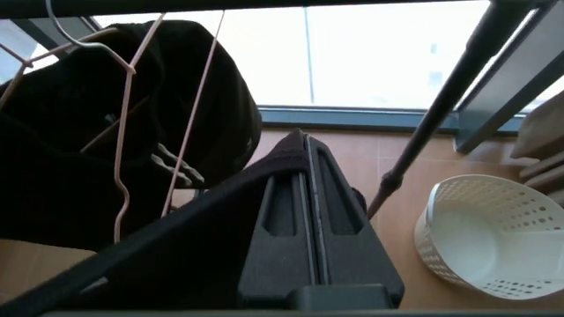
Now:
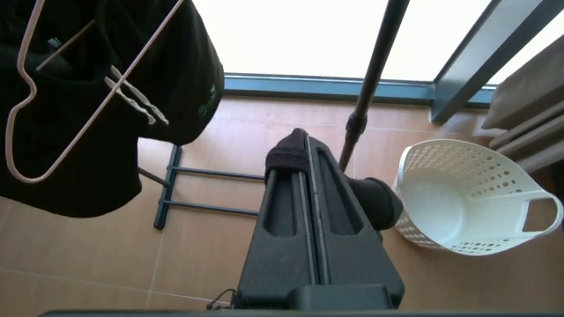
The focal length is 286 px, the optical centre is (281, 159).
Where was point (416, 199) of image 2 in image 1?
[443, 231]
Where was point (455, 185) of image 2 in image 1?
[485, 218]
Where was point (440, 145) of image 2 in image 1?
[468, 180]
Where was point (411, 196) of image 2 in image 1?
[439, 228]
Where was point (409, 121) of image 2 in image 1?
[432, 150]
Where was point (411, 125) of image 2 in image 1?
[435, 154]
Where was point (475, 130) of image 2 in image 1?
[503, 159]
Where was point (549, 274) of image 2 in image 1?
out of view
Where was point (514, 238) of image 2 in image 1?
[556, 280]
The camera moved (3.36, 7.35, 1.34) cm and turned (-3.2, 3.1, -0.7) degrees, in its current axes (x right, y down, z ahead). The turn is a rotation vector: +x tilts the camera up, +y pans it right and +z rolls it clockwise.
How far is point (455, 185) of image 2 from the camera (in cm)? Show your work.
In image 1: (485, 218)
Lens distortion: small
Corrected for the turn = (485, 218) rotated by (3.2, -3.1, 0.7) degrees = (460, 202)
Shift in y = 202 - 185 = 17 px
Pixels from centre = 202 - 159 = 43 px
Depth = (focal length * move down - pixels from centre * move ahead) / shift = (286 * 7.35 - 43 * 1.34) / 17 = (2102.1 - 57.62) / 17 = 2044.48 / 17 = 120.3 cm
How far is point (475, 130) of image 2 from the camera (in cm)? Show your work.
In image 1: (503, 159)
Lens distortion: small
Corrected for the turn = (503, 159) rotated by (3.2, -3.1, 0.7) degrees = (480, 146)
Shift in y = 146 - 130 = 16 px
Pixels from centre = 146 - 159 = -13 px
Depth = (focal length * move down - pixels from centre * move ahead) / shift = (286 * 7.35 - (-13) * 1.34) / 16 = (2102.1 - (-17.42)) / 16 = 2119.52 / 16 = 132.5 cm
